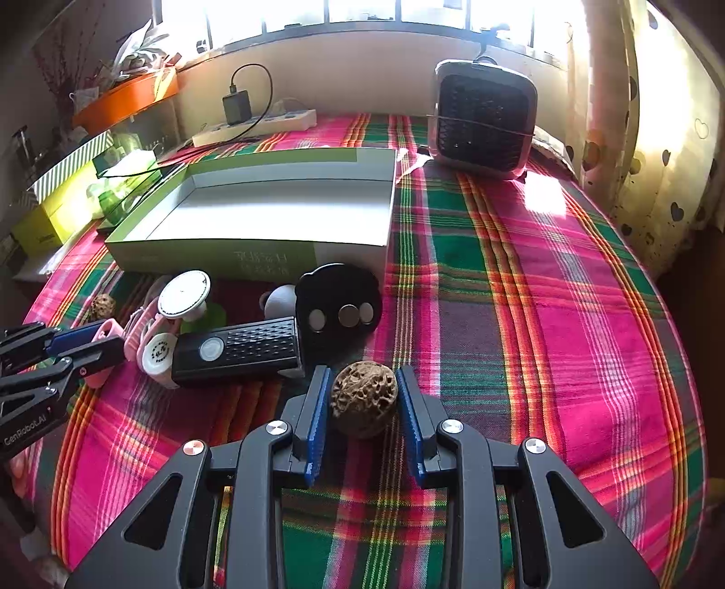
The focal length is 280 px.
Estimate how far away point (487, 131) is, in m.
0.226
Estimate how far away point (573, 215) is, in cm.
23.5
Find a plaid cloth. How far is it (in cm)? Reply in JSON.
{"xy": [522, 311], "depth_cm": 15.3}
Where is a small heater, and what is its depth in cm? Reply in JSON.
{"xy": [481, 123], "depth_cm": 22.2}
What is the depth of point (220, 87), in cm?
43.1
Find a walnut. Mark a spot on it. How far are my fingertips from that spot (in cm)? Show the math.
Where the fingertips would meet: at (362, 380), depth ≈ 12.9 cm
Walnut: at (363, 399), depth ≈ 9.9 cm
Ahead = object depth − fingertip depth = 9.9 − 12.9 = -3.0 cm
Right of the fingertips ≈ 0.0 cm
Down from the fingertips ≈ -0.1 cm
Distance = √(ahead² + right² + down²) = √((-3.0)² + 0.0² + (-0.1)²) = 3.0 cm
